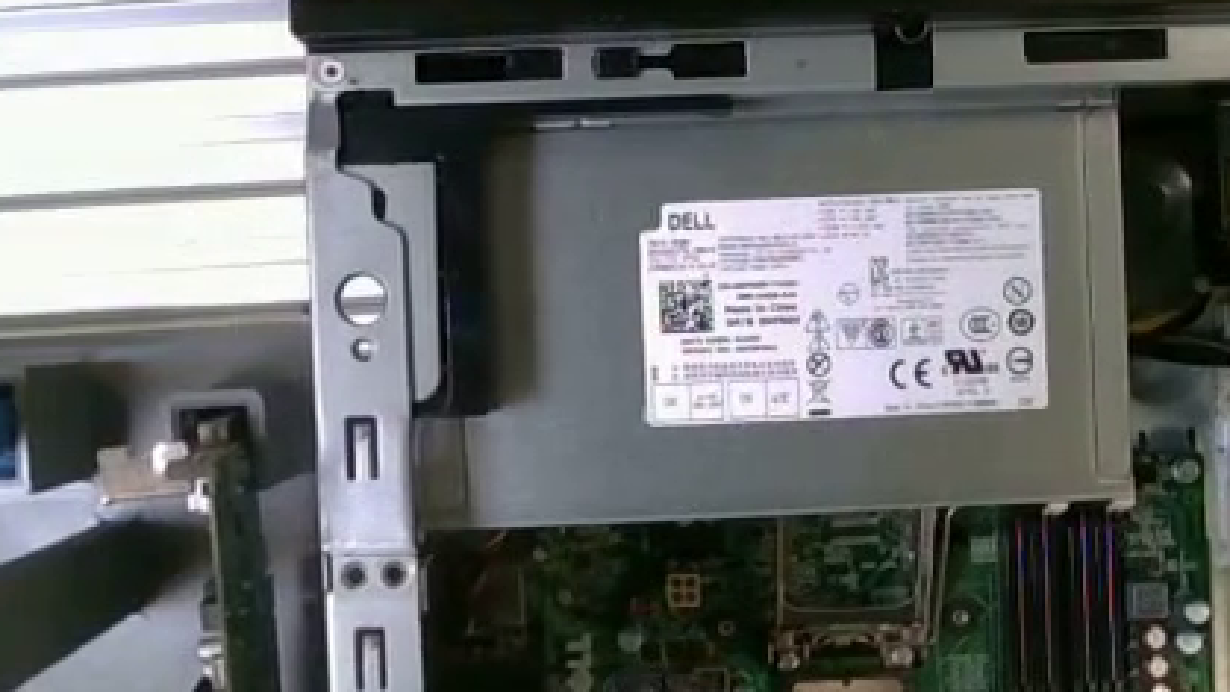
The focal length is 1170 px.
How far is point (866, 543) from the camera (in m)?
0.366
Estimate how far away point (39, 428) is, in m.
0.342
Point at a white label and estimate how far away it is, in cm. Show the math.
Position in the image: (798, 307)
Endpoints: (644, 315), (1041, 299)
Apparent span = √((1041 - 644)² + (315 - 299)²) = 397 px
True span ≈ 7.7 cm
Depth = focal length · true span / apparent span = 1170 · 7.7 / 397 = 22.7 cm
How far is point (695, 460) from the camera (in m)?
0.223
